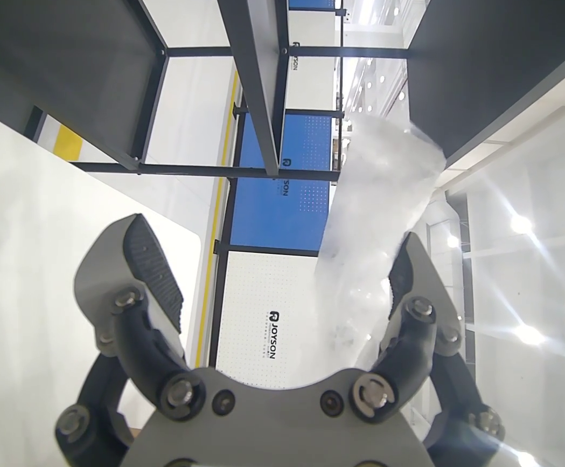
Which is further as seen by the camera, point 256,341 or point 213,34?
point 256,341

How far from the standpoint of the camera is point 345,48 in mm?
634

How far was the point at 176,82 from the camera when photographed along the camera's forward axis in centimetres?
141.5

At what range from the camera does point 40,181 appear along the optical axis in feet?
0.624

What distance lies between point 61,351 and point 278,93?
619 mm

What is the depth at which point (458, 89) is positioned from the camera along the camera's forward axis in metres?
0.413

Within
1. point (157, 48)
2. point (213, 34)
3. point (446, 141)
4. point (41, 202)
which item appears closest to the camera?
point (41, 202)

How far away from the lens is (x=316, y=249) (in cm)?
244.7

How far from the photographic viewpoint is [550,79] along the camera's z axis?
24.4cm

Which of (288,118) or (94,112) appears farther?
(288,118)

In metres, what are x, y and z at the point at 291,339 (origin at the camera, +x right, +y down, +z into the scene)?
(0.084, 0.944, 2.329)

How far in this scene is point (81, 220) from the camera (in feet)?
0.770

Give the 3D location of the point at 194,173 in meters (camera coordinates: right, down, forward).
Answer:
(-0.208, -0.141, 0.599)

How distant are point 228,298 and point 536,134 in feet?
14.740

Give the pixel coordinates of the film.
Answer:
(384, 196)

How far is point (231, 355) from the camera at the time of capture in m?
2.332

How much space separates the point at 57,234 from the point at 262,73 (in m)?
0.280

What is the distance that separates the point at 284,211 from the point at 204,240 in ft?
2.658
